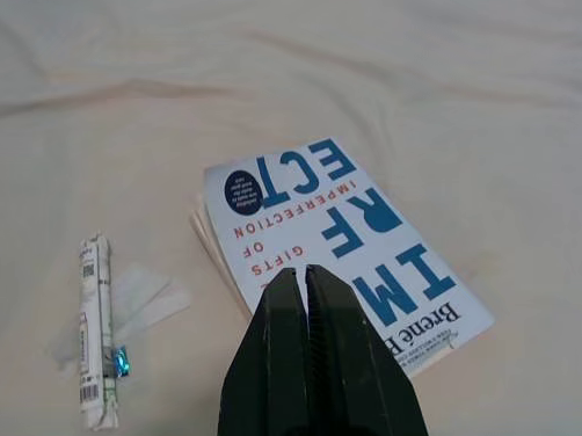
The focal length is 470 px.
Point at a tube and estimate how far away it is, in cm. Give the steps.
Location: (97, 348)
Endpoints: (90, 239), (99, 429)
Span in pixels = √((99 − 90)² + (429 − 239)²) = 190 px
True span ≈ 14.9 cm
Distance = focal length × true span / span in pixels = 470 × 14.9 / 190 = 36.9 cm
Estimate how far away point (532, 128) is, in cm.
41.0
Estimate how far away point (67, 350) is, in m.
0.361
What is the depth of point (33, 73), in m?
0.526
